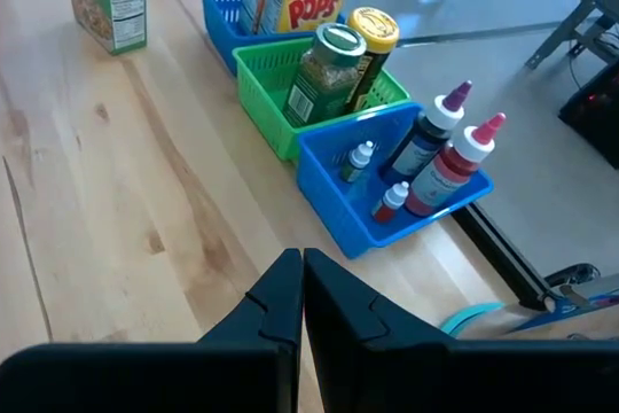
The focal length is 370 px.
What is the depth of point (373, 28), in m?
0.326
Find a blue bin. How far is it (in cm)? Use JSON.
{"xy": [343, 201], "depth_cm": 28.5}
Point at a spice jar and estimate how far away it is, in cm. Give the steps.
Location: (326, 79)
Edge pixels: (298, 68), (354, 87)
Size in the image = sqrt((354 - 298)^2 + (87 - 68)^2) = 59 px
Physical size ≈ 5.1 cm
Depth = focal length * physical size / size in the image = 370 * 5.1 / 59 = 32.0 cm
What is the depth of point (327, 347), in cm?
7.7
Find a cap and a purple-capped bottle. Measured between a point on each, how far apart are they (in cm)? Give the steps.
Cap: pixel (397, 193), depth ≈ 31.9 cm
Purple-capped bottle: pixel (435, 122), depth ≈ 31.3 cm
Offset across the image ≈ 6.7 cm
Depth offset = 31.9 - 31.3 = 0.6 cm
Straight-line distance = sqrt(offset across the image^2 + depth offset^2) = sqrt(6.7^2 + 0.6^2) = 6.7 cm
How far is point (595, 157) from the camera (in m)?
2.098
